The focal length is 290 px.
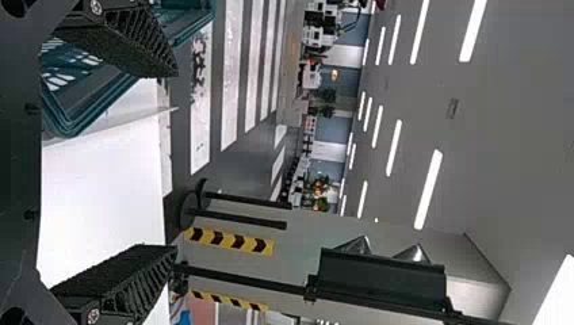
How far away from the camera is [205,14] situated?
1.257 feet

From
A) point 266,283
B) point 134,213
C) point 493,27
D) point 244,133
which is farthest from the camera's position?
point 244,133

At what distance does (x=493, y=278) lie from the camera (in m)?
2.365

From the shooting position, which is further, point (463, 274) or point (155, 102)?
point (463, 274)

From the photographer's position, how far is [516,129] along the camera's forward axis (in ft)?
8.103

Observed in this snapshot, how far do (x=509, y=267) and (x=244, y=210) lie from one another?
2407 millimetres

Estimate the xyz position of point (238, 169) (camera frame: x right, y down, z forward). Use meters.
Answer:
(-0.677, 0.124, 4.139)

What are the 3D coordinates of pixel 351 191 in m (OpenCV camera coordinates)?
(2.468, 1.174, 11.308)

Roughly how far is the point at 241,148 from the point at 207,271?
8.390 feet

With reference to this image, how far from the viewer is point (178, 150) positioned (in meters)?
2.276

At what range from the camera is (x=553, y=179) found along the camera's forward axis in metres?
2.022

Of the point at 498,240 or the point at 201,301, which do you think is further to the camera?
the point at 201,301

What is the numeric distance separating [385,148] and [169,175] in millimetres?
5958

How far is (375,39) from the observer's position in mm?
11124

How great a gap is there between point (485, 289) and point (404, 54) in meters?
5.594

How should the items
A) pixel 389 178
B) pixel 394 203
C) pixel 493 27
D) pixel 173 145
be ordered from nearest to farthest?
pixel 173 145, pixel 493 27, pixel 394 203, pixel 389 178

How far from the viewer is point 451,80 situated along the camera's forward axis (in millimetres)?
3908

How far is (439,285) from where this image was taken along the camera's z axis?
5.354 feet

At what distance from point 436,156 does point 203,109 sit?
3123 millimetres

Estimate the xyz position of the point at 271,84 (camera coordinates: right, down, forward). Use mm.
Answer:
(-292, -1428, 5475)

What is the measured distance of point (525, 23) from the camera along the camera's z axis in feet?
8.358

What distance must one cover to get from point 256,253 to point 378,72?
339.88 inches

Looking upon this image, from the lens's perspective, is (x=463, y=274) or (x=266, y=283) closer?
(x=266, y=283)
